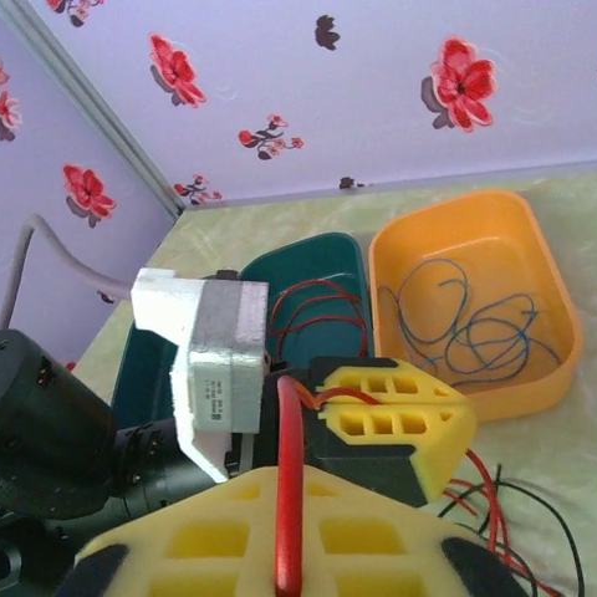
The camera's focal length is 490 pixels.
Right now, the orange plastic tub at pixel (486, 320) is 0.441 m from the gripper tips.
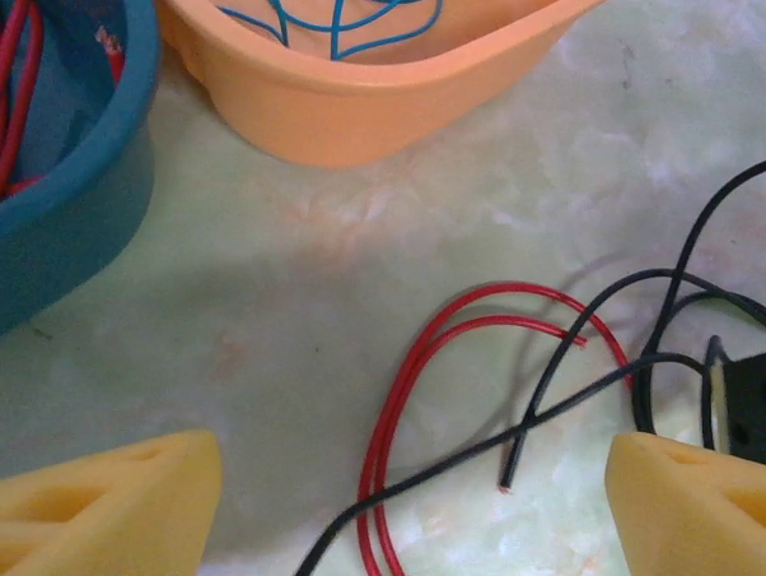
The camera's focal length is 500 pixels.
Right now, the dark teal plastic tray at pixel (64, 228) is 0.079 m from the gripper tips.
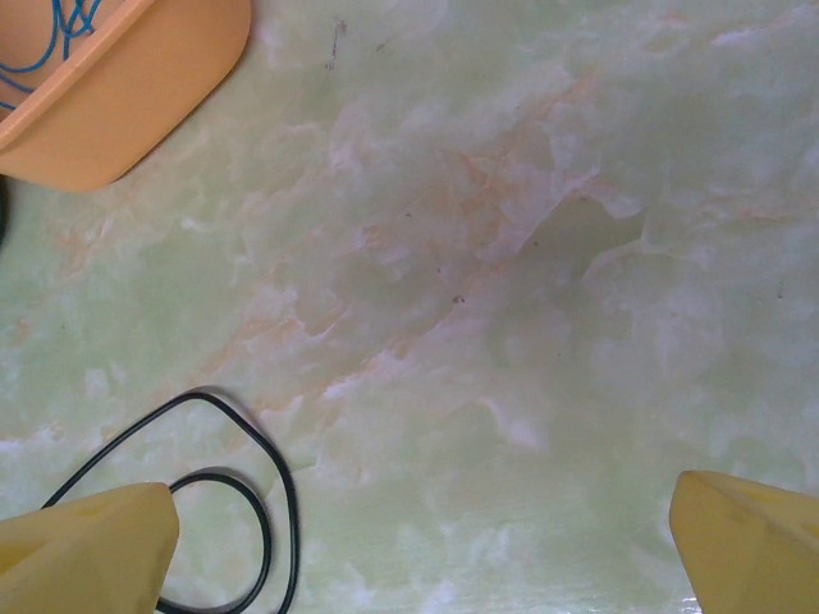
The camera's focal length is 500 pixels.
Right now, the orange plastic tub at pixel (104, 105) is 0.205 m from the gripper tips.
